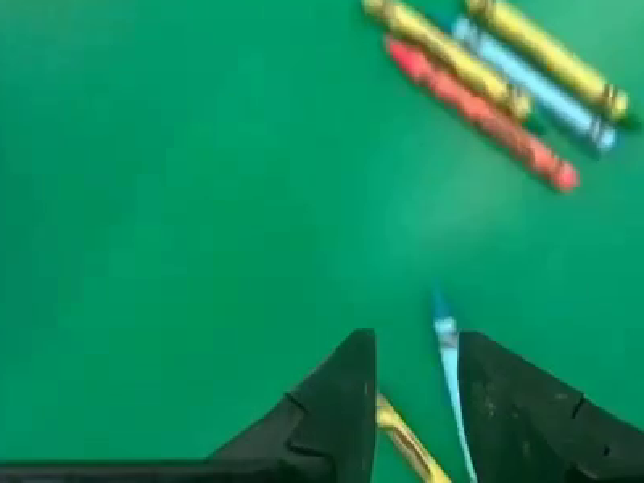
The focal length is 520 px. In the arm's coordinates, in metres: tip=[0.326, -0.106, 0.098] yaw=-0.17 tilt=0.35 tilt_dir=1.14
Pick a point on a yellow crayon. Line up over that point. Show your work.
Yellow crayon: pixel (419, 461)
Spot straight below the gripper: (374, 308)
Gap right in the image ≈ 0.018 m
Gap up in the image ≈ -0.061 m
Image right, in the arm's axes = (cos(yaw), sin(yaw)) = (cos(-0.17), sin(-0.17)) = (0.986, -0.169)
Image up, in the arm's axes = (-sin(yaw), cos(yaw)) = (0.169, 0.986)
Move = gap right · image right + gap up · image up = 0.018 · (0.986, -0.169) + (-0.061) · (0.169, 0.986) = (0.007, -0.063) m
Target = tip + move = (0.326, -0.106) + (0.007, -0.063) = (0.333, -0.169) m
Length of the move = √(0.007² + (-0.063)²) = 0.063 m
Lined up to begin with (within 0.02 m)? 0.063 ≥ 0.02, so no
